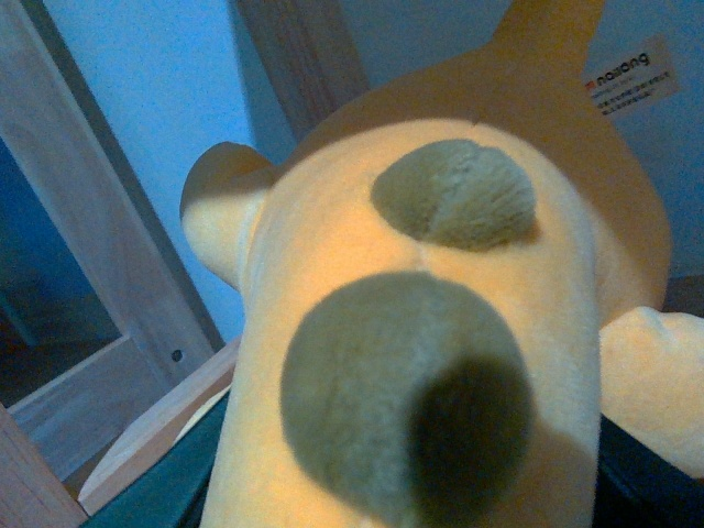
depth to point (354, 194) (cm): 7.0
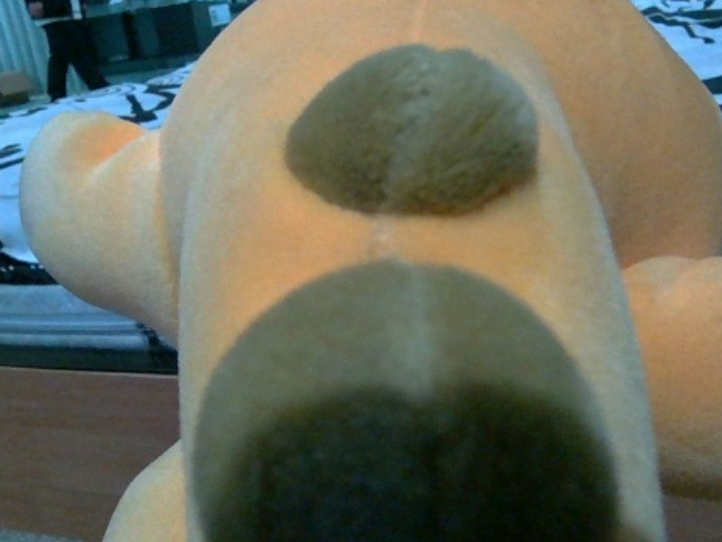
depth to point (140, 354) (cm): 39.1
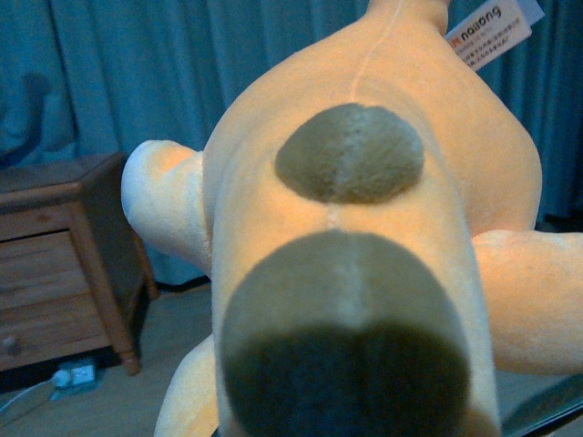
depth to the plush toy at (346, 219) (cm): 6.8
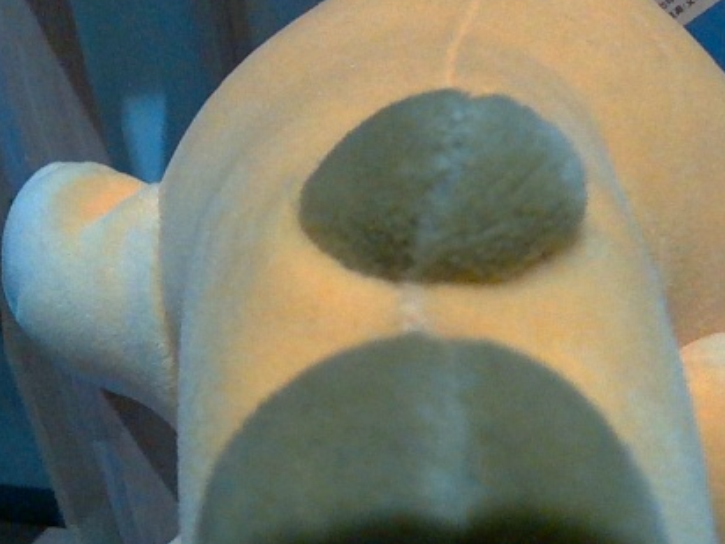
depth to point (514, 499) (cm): 6.3
